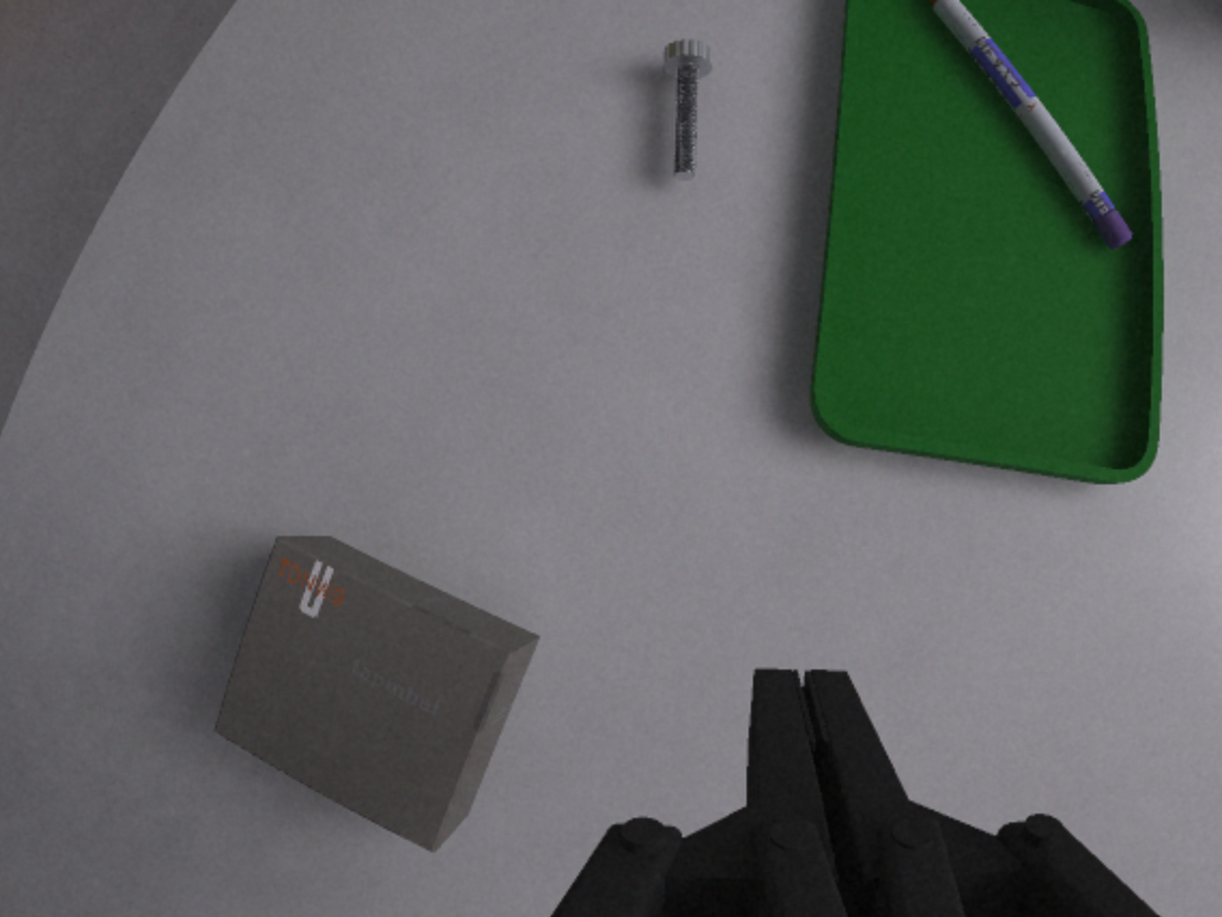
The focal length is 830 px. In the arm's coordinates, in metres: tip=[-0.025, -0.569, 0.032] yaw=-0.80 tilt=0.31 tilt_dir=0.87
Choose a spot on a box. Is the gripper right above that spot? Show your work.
Box: pixel (373, 687)
Spot straight below the gripper: (760, 640)
Gap right in the image ~ -0.092 m
Gap up in the image ~ -0.012 m
Image right, in the arm's axes = (cos(yaw), sin(yaw)) = (cos(-0.80), sin(-0.80)) = (0.697, -0.717)
Image up, in the arm's axes = (-sin(yaw), cos(yaw)) = (0.717, 0.697)
Move = gap right * image right + gap up * image up = -0.092 * (0.697, -0.717) + (-0.012) * (0.717, 0.697) = (-0.073, 0.058) m
Goal = tip + move = (-0.025, -0.569) + (-0.073, 0.058) = (-0.098, -0.511) m
Distance to move = sqrt((-0.073)**2 + 0.058**2) = 0.093 m
Lined up (within 0.02 m)? 0.093 >= 0.02, so no
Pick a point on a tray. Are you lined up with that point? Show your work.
Tray: pixel (992, 244)
Spot straight below the gripper: (760, 640)
Gap right in the image ~ 0.063 m
Gap up in the image ~ 0.111 m
Image right, in the arm's axes = (cos(yaw), sin(yaw)) = (cos(-0.80), sin(-0.80)) = (0.697, -0.717)
Image up, in the arm's axes = (-sin(yaw), cos(yaw)) = (0.717, 0.697)
Move = gap right * image right + gap up * image up = 0.063 * (0.697, -0.717) + 0.111 * (0.717, 0.697) = (0.123, 0.032) m
Goal = tip + move = (-0.025, -0.569) + (0.123, 0.032) = (0.098, -0.537) m
Distance to move = sqrt(0.123**2 + 0.032**2) = 0.127 m
Lined up (within 0.02 m)? 0.127 >= 0.02, so no
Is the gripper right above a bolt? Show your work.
Bolt: pixel (687, 74)
Spot straight below the gripper: (760, 640)
Gap right in the image ~ -0.024 m
Gap up in the image ~ 0.155 m
Image right, in the arm's axes = (cos(yaw), sin(yaw)) = (cos(-0.80), sin(-0.80)) = (0.697, -0.717)
Image up, in the arm's axes = (-sin(yaw), cos(yaw)) = (0.717, 0.697)
Move = gap right * image right + gap up * image up = -0.024 * (0.697, -0.717) + 0.155 * (0.717, 0.697) = (0.094, 0.125) m
Goal = tip + move = (-0.025, -0.569) + (0.094, 0.125) = (0.069, -0.444) m
Distance to move = sqrt(0.094**2 + 0.125**2) = 0.156 m
Lined up (within 0.02 m)? 0.156 >= 0.02, so no
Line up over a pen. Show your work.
Pen: pixel (1035, 121)
Spot straight below the gripper: (760, 640)
Gap right in the image ~ 0.077 m
Gap up in the image ~ 0.148 m
Image right, in the arm's axes = (cos(yaw), sin(yaw)) = (cos(-0.80), sin(-0.80)) = (0.697, -0.717)
Image up, in the arm's axes = (-sin(yaw), cos(yaw)) = (0.717, 0.697)
Move = gap right * image right + gap up * image up = 0.077 * (0.697, -0.717) + 0.148 * (0.717, 0.697) = (0.160, 0.048) m
Goal = tip + move = (-0.025, -0.569) + (0.160, 0.048) = (0.135, -0.521) m
Distance to move = sqrt(0.160**2 + 0.048**2) = 0.167 m
Lined up before the move (within 0.02 m)? 0.167 >= 0.02, so no
